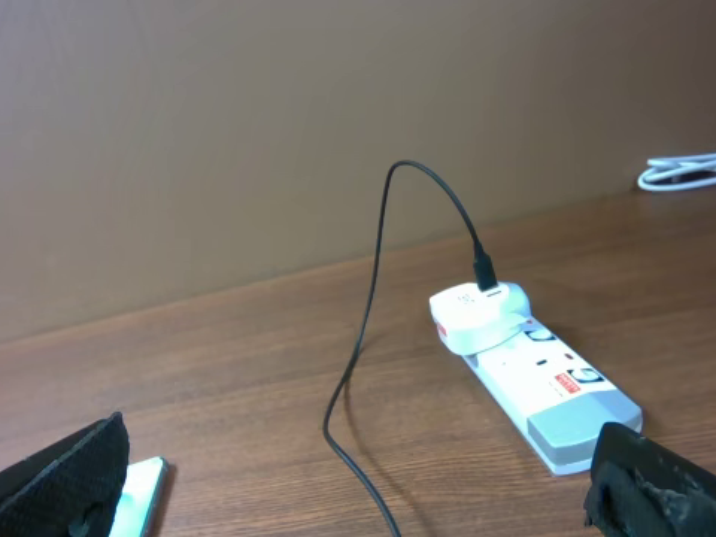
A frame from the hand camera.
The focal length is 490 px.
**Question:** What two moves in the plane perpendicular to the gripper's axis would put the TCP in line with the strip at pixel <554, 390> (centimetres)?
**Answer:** Right 12.3 centimeters and down 12.9 centimeters.

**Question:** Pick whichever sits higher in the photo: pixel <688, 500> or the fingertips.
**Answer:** The fingertips.

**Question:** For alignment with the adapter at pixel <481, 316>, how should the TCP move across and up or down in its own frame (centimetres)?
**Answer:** Right 8.6 centimeters and down 10.8 centimeters.

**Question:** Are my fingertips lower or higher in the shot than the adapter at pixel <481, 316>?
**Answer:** Lower.

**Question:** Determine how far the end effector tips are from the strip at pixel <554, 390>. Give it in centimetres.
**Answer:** Around 25.2 centimeters.

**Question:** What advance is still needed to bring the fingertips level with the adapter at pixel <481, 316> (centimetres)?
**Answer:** Around 23.5 centimeters.

